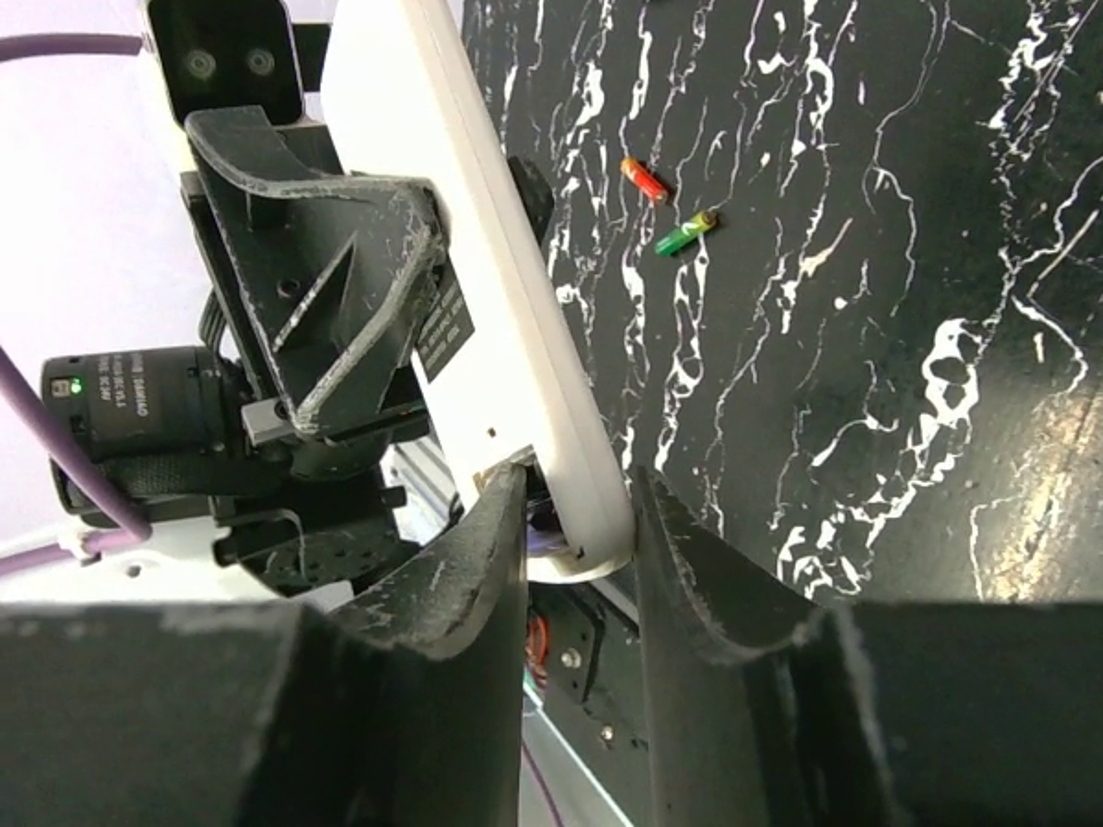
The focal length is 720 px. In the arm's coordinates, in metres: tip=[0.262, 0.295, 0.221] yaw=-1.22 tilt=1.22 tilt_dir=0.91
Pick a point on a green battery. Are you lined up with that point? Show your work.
Green battery: at (685, 232)
Where the gripper would land if lowered vertically: (1054, 457)
Offset right in the image ≈ -0.182 m
Offset up in the image ≈ 0.122 m
Image right, in the arm's axes = (cos(yaw), sin(yaw)) = (cos(-1.22), sin(-1.22)) = (0.344, -0.939)
Image up, in the arm's axes = (-sin(yaw), cos(yaw)) = (0.939, 0.344)
Move = offset right * image right + offset up * image up = -0.182 * (0.344, -0.939) + 0.122 * (0.939, 0.344) = (0.052, 0.213) m
New position = tip + move = (0.262, 0.295) + (0.052, 0.213) = (0.314, 0.508) m
Length of the move = sqrt(0.052^2 + 0.213^2) = 0.219 m
Lined up (within 0.02 m)? 0.219 >= 0.02, so no
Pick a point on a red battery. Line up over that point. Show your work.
Red battery: at (632, 168)
Where the gripper would land if lowered vertically: (1054, 457)
Offset right in the image ≈ -0.228 m
Offset up in the image ≈ 0.173 m
Image right, in the arm's axes = (cos(yaw), sin(yaw)) = (cos(-1.22), sin(-1.22)) = (0.344, -0.939)
Image up, in the arm's axes = (-sin(yaw), cos(yaw)) = (0.939, 0.344)
Move = offset right * image right + offset up * image up = -0.228 * (0.344, -0.939) + 0.173 * (0.939, 0.344) = (0.084, 0.274) m
New position = tip + move = (0.262, 0.295) + (0.084, 0.274) = (0.346, 0.569) m
Length of the move = sqrt(0.084^2 + 0.274^2) = 0.287 m
Lined up already (within 0.02 m)? 0.287 >= 0.02, so no
